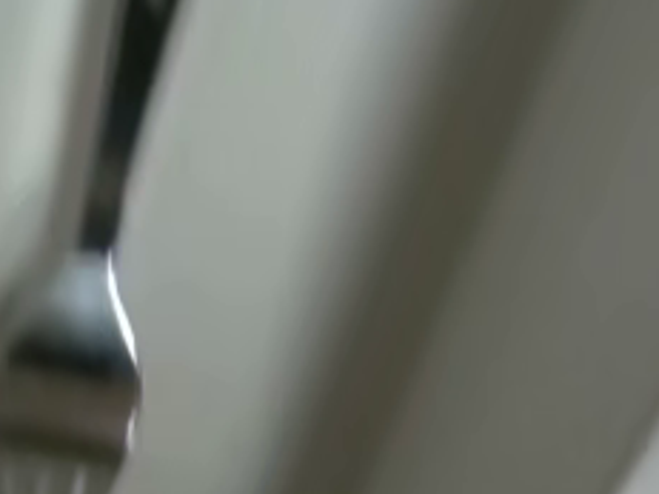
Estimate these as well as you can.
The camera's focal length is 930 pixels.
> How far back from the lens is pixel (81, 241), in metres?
0.155 m.
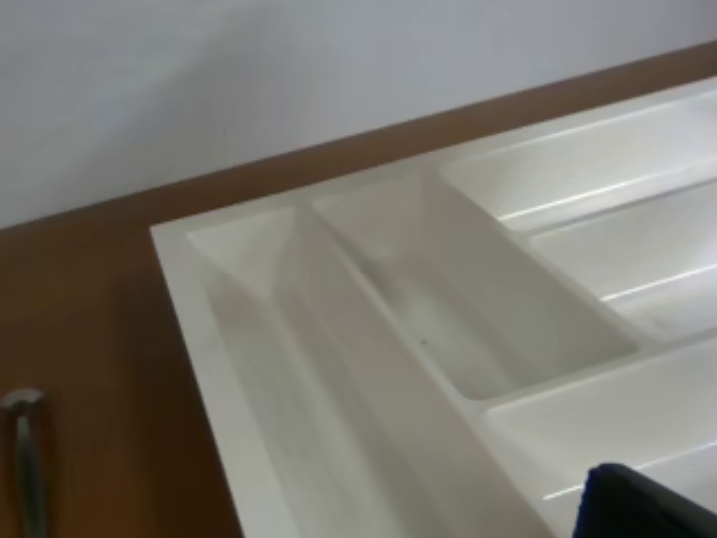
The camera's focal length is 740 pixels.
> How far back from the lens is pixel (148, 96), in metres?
0.576 m.
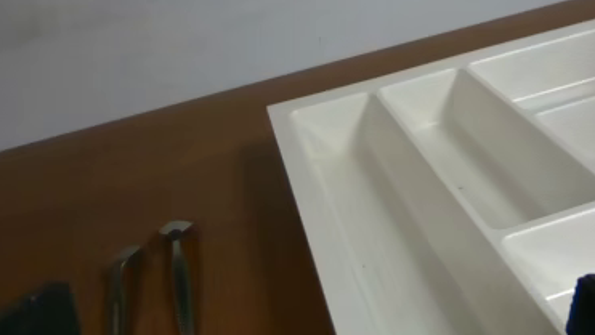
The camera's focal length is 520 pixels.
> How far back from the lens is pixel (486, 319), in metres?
0.285 m.
